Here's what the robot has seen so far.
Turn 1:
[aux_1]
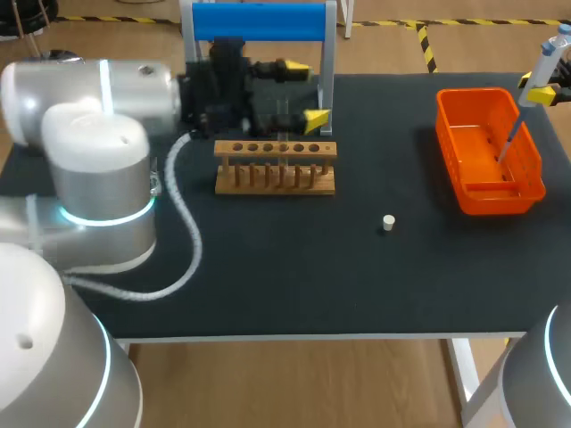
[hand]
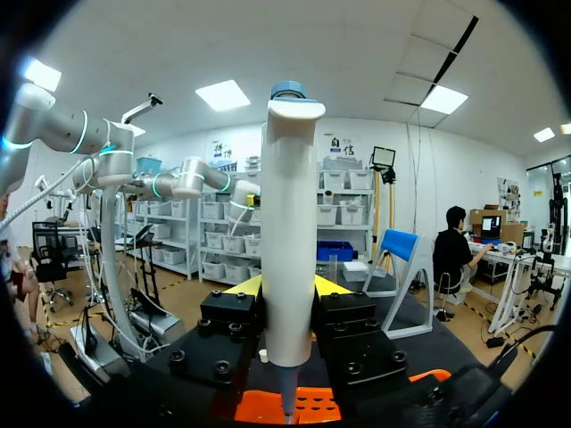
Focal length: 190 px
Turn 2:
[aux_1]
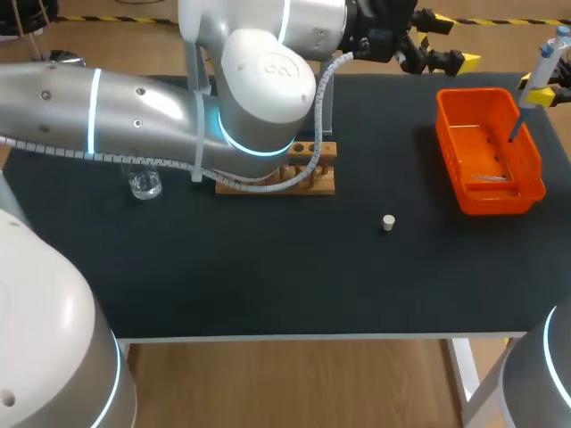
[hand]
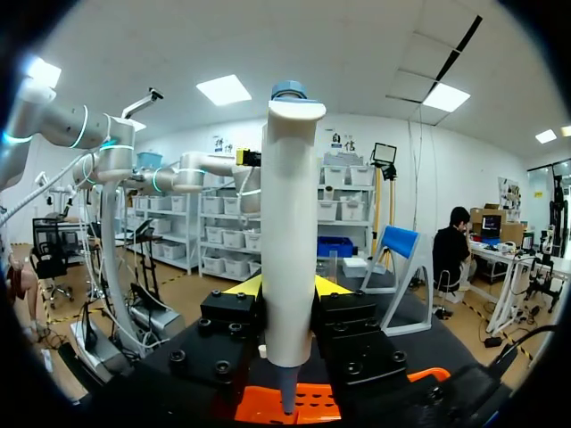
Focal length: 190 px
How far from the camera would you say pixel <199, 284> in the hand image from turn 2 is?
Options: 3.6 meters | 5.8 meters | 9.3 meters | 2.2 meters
2.2 meters

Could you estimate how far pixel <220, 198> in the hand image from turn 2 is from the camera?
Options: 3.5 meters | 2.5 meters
2.5 meters

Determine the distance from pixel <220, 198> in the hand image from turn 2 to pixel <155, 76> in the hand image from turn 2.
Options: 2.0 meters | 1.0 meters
2.0 meters

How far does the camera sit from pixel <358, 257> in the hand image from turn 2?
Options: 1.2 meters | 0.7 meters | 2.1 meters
2.1 meters

